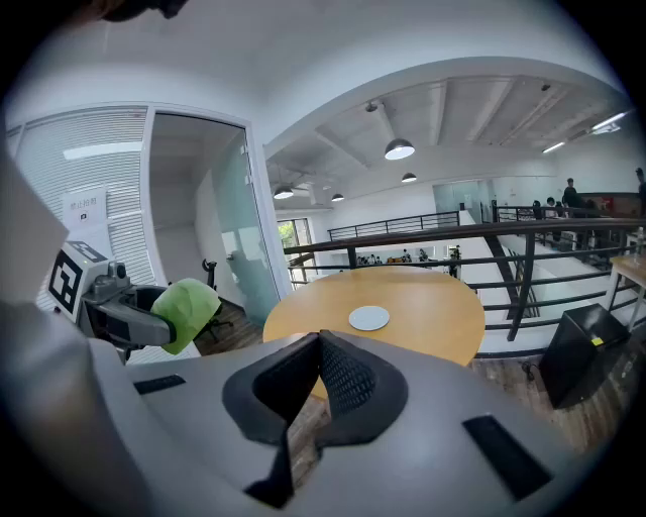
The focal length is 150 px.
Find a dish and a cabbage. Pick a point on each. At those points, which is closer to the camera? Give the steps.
Dish: pixel (368, 317), depth ~ 55.9 cm
Cabbage: pixel (186, 311), depth ~ 11.8 cm
Comparison: 11.8 < 55.9
Answer: cabbage
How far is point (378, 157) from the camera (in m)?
5.15
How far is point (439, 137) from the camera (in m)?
3.96
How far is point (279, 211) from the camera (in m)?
5.10
